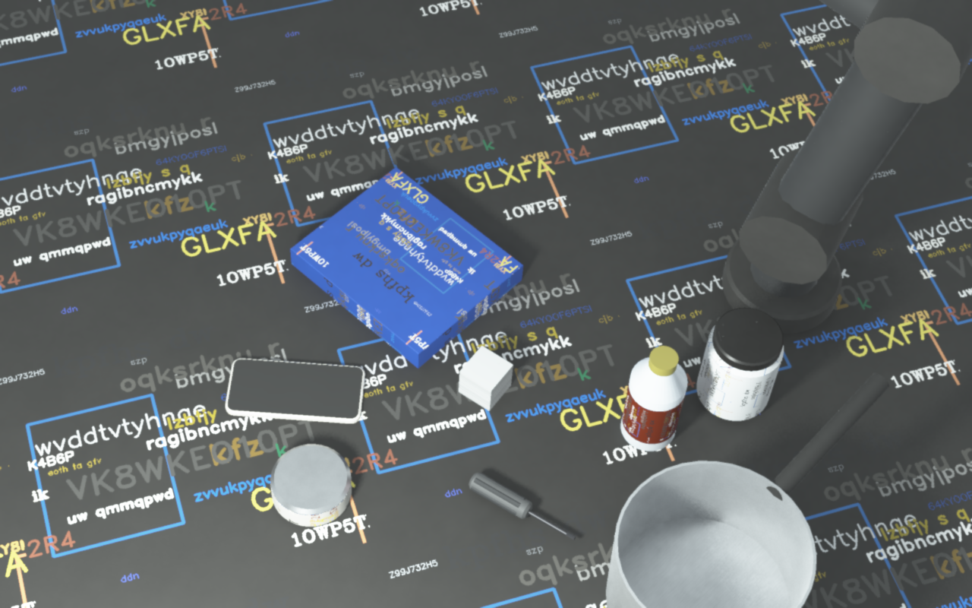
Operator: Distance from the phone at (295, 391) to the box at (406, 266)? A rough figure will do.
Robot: 0.2m
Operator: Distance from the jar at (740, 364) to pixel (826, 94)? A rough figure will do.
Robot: 0.5m
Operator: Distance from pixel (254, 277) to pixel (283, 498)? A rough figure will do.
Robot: 0.3m
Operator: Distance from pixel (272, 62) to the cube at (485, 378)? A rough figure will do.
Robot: 0.6m
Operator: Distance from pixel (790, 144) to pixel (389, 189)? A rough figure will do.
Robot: 0.5m
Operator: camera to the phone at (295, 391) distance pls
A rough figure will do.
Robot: 1.9m
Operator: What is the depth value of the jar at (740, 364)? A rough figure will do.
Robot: 1.9m
